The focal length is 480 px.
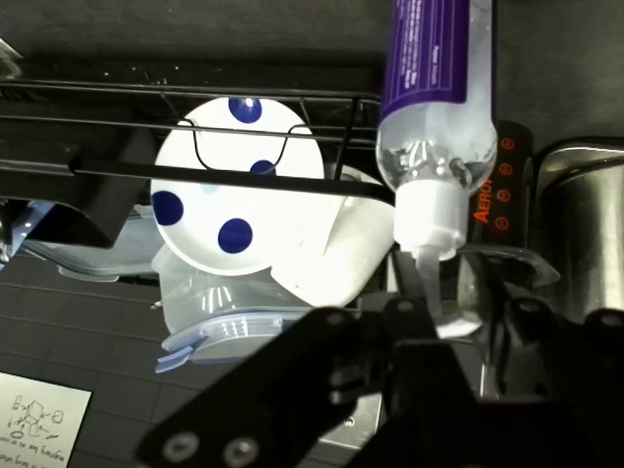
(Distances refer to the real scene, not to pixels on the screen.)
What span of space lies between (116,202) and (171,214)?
0.160 ft

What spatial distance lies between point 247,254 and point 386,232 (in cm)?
11.0

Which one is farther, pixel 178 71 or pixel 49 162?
pixel 178 71

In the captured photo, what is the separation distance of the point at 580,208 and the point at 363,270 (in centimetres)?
19.0

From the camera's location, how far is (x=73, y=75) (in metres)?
0.393

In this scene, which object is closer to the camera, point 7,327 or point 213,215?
point 213,215

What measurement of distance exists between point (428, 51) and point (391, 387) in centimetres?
12.7

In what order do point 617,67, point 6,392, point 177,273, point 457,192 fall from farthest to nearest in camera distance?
point 6,392 > point 177,273 > point 617,67 > point 457,192

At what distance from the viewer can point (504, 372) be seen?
125 mm

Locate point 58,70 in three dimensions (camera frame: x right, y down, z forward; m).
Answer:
(-0.203, -0.132, 0.405)

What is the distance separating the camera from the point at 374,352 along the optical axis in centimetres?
11.7

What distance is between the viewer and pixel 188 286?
1.456 feet

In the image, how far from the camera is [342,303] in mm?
377

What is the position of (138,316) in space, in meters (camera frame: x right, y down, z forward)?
(-0.236, 0.113, 0.679)

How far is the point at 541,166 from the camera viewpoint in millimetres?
402

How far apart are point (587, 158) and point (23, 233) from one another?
0.443 m

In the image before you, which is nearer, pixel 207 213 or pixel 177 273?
pixel 207 213

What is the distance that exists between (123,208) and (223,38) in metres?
0.148

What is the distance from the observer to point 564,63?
12.19 inches

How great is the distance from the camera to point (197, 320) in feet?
1.383

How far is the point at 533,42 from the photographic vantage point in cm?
30.1

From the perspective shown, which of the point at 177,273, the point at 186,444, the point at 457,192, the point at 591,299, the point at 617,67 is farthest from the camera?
the point at 177,273

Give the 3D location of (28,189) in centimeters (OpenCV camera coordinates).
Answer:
(-18.6, -2.9, 33.2)
